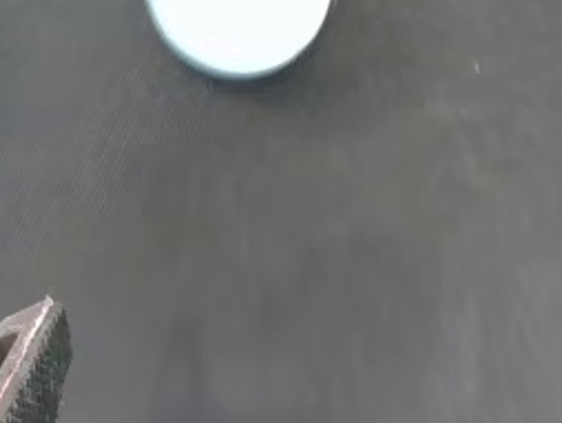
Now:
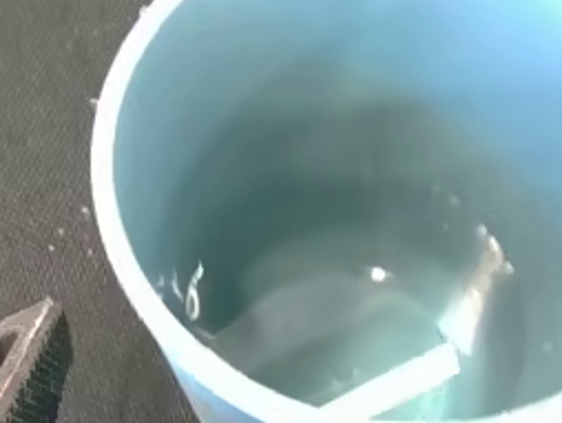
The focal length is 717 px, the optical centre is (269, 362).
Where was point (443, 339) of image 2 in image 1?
out of view
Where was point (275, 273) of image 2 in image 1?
out of view
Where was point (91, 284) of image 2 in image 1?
out of view
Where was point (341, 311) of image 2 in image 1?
out of view
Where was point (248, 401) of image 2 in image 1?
out of view
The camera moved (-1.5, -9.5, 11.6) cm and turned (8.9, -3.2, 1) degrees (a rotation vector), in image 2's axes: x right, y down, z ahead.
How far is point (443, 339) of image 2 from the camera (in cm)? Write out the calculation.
Same point in image 1: out of view, so can't triangulate
Depth by eye ≈ 14.9 cm
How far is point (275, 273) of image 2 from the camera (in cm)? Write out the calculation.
Same point in image 1: out of view, so can't triangulate
Depth by eye ≈ 15.0 cm
